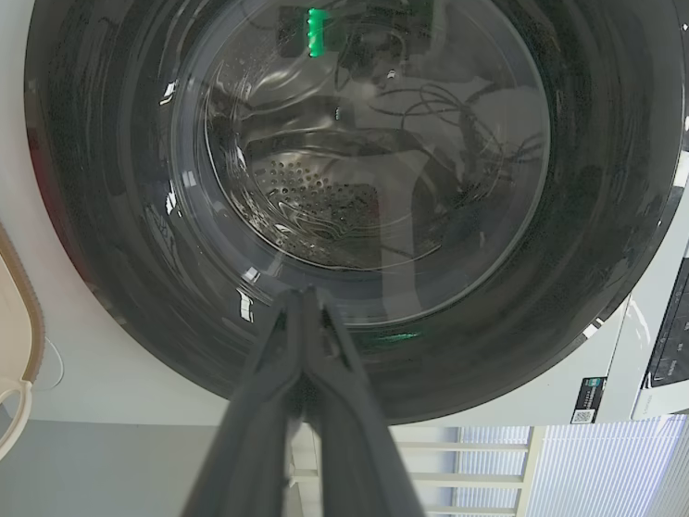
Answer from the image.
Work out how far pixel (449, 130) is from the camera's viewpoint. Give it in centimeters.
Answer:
About 34.2 centimeters from the camera.
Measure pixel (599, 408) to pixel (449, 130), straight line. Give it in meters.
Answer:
Around 0.311 meters.
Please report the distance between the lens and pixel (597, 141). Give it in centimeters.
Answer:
About 30.1 centimeters from the camera.
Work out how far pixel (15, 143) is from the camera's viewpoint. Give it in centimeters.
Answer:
About 32.4 centimeters.
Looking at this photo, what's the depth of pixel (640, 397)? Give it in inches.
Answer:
17.8 inches, roughly.
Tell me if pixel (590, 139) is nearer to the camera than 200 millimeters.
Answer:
No.
